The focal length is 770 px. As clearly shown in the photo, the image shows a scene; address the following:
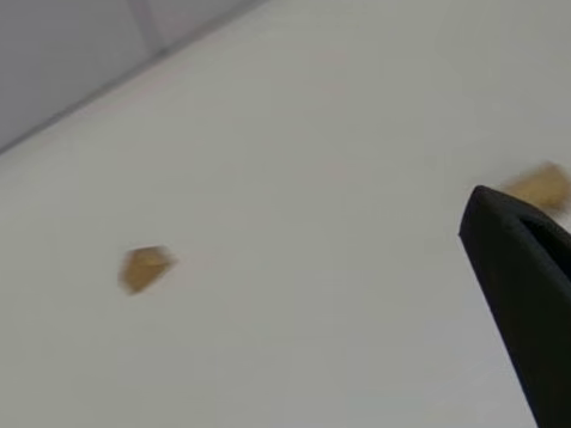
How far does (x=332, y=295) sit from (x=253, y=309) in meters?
0.066

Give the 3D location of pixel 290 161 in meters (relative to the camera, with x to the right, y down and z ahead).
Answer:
(0.000, -0.048, 0.732)

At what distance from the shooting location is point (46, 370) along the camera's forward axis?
0.655 m

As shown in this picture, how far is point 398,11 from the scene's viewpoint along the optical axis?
0.806m

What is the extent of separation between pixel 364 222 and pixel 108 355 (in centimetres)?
24.8

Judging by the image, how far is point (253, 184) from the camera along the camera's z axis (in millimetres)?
726

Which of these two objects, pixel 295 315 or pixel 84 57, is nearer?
pixel 295 315

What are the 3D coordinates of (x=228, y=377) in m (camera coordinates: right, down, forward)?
(-0.049, 0.134, 0.630)

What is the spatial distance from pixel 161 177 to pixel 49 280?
0.147 m

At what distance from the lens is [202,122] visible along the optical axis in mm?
773

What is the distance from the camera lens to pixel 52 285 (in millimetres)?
701

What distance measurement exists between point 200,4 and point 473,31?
26.6 centimetres

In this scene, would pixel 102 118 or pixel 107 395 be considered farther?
pixel 102 118

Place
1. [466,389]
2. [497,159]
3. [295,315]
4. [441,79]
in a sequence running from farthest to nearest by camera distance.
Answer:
[441,79] > [497,159] > [295,315] > [466,389]

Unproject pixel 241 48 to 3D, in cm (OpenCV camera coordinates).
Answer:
(-5.0, -17.1, 81.5)

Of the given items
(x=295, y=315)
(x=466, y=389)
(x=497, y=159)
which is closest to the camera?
(x=466, y=389)

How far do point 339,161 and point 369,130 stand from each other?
0.135 ft

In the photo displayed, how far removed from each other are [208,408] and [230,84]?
0.337m

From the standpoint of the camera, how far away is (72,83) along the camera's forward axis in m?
0.787

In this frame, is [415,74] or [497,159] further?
[415,74]

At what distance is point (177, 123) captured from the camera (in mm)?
777

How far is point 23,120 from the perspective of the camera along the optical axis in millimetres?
785

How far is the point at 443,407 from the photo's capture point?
0.597 meters
